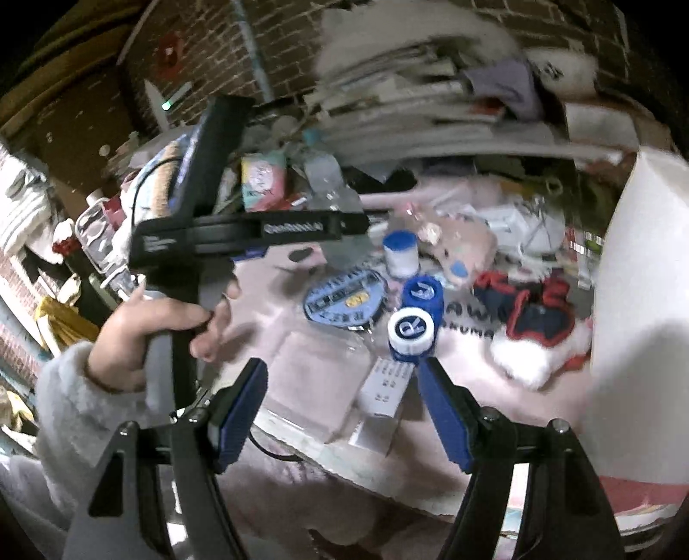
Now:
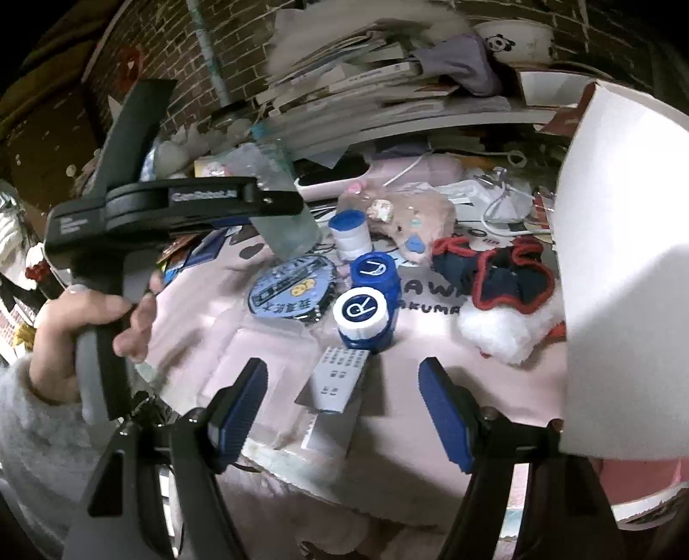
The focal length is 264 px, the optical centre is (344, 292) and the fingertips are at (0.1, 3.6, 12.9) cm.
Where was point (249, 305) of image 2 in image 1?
[305, 311]
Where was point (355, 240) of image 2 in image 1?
[406, 260]
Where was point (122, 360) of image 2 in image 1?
[196, 360]
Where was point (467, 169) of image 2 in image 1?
[508, 193]
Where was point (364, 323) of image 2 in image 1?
[414, 341]
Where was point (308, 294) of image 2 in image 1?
[362, 306]
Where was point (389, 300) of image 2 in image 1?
[435, 322]
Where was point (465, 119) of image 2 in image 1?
[511, 147]
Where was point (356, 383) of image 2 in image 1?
[403, 392]
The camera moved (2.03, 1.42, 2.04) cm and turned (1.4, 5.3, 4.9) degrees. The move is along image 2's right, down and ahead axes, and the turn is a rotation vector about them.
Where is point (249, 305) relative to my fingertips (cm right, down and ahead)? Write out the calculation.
Same point in image 1: (305, 311)
Lens distortion: too large to triangulate
Depth by eye ≈ 18.3 cm
Right of the camera ≈ -6.9 cm
Down from the camera ≈ 1.0 cm
Offset = (right, down, depth) - fingertips = (-6.9, 1.0, 18.3) - (0.1, 3.6, 12.9) = (-7.0, -2.6, 5.4) cm
Would closing now pinch that exact spot? no
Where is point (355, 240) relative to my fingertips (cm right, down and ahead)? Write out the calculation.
Same point in image 1: (406, 260)
Lens distortion: small
Without the rotation = (406, 260) rotated by (-1.4, -5.3, -4.9) degrees = (378, 263)
Parallax in x = 378 - 355 = 23 px
Pixels from centre = 378 - 344 = 34 px
Depth = (focal length * move right - pixels from centre * move ahead) / parallax = (264 * 2.03 - 34 * 2.04) / 23 = (535.92 - 69.36) / 23 = 466.56 / 23 = 20.3 cm
Right of the camera = (x - centre x) * depth / focal length = (355 - 344) * 20.3 / 264 = 0.8 cm
Down from the camera = (y - centre y) * depth / focal length = (240 - 292) * 20.3 / 264 = -4.0 cm
Offset = (right, down, depth) - fingertips = (0.8, -4.0, 20.3) - (0.1, 3.6, 12.9) = (0.7, -7.6, 7.4) cm
Would closing now pinch that exact spot? no
